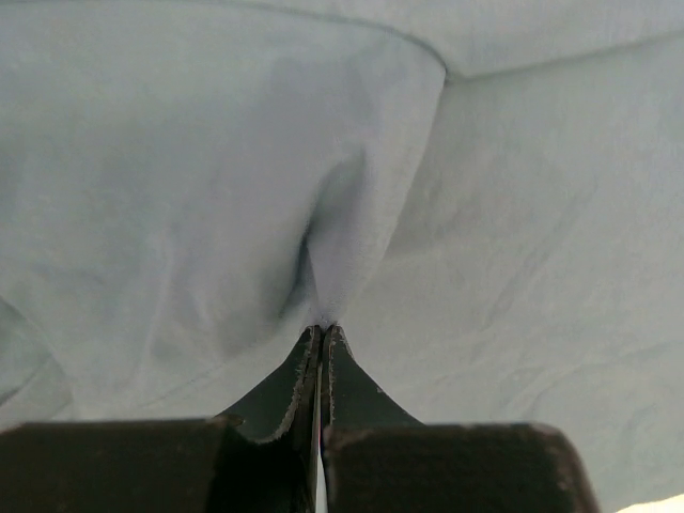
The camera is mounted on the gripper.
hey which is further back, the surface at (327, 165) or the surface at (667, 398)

The surface at (667, 398).

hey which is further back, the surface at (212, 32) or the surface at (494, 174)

The surface at (494, 174).

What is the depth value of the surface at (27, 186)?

Around 168 mm.

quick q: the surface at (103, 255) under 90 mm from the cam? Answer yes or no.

No.

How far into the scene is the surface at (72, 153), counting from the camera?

Around 166 mm.

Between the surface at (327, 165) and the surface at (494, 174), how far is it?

Around 76 mm.

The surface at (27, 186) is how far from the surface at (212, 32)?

Around 98 mm.

